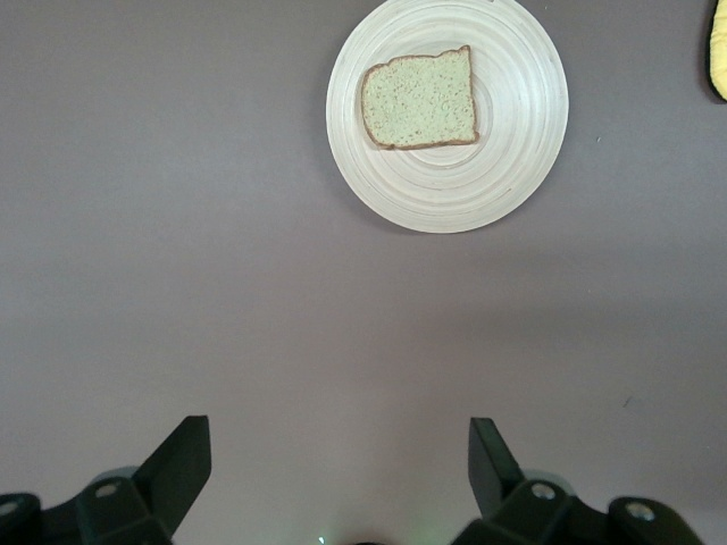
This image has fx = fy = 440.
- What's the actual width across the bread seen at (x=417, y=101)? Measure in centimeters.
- I'd estimate 14 cm.
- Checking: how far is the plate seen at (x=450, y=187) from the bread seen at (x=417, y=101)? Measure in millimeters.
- About 118 mm.
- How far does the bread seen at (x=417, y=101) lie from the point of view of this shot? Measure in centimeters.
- I'd say 56 cm.
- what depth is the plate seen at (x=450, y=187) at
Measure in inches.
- Roughly 23 in from the viewpoint.
